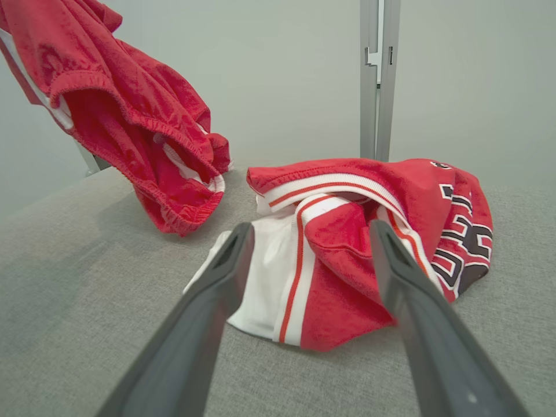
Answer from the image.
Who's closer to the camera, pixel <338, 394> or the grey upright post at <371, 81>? Pixel <338, 394>
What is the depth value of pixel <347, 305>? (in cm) 16.4cm
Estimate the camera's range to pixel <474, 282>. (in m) 0.197m
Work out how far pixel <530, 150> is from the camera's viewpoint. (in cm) 55.0cm
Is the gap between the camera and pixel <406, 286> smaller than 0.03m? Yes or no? No
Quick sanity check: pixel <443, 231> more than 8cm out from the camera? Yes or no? Yes
